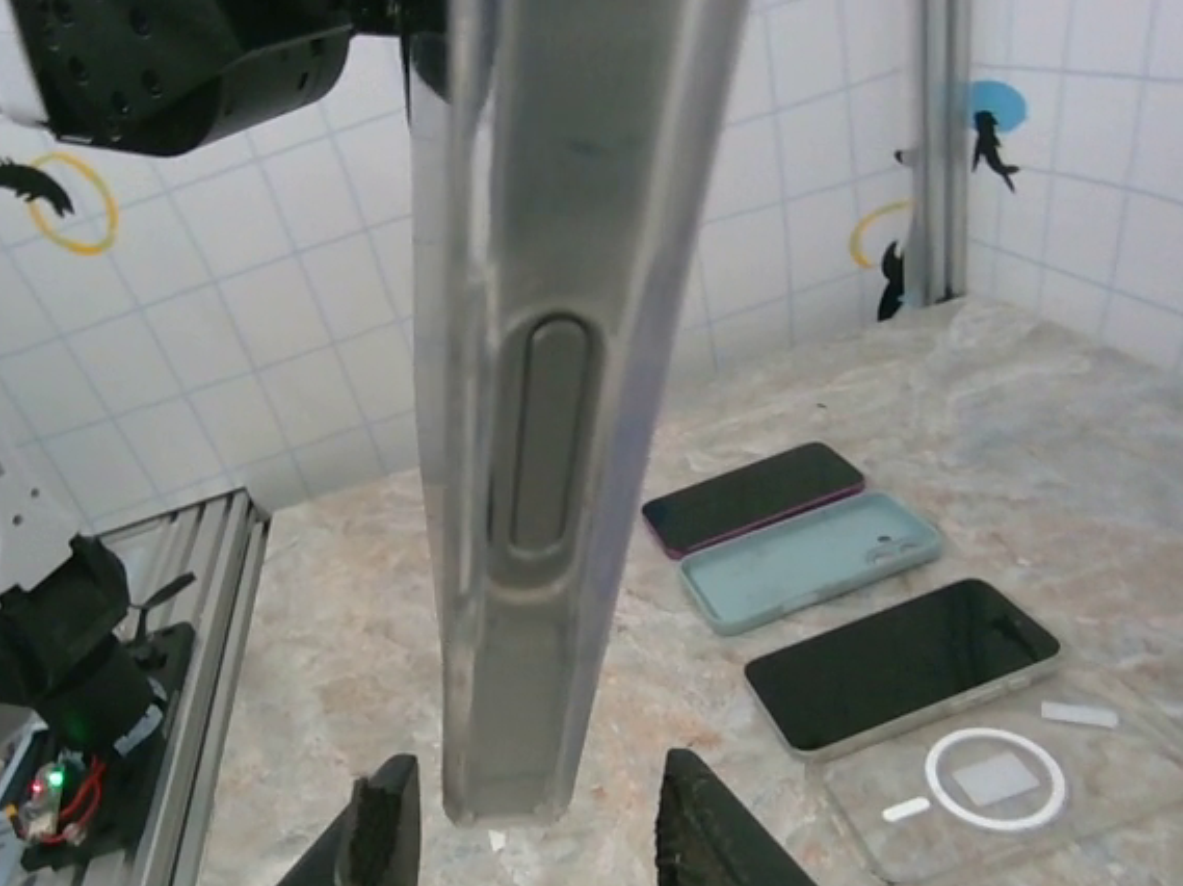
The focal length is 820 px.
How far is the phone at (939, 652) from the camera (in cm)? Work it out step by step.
Actual span: about 14.5 cm
Endpoints: (771, 717), (1031, 618)
Span in pixels = sqrt((1031 - 771)^2 + (717 - 618)^2) = 278 px
Depth = focal length * actual span / span in pixels = 820 * 14.5 / 278 = 42.8 cm
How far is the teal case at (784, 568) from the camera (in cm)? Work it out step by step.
Actual span: about 15.4 cm
Endpoints: (695, 601), (921, 519)
Span in pixels = sqrt((921 - 695)^2 + (601 - 519)^2) = 240 px
Depth = focal length * actual span / span in pixels = 820 * 15.4 / 240 = 52.6 cm
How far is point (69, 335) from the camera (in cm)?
71.5
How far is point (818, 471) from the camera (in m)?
0.578
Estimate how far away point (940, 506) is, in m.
0.526
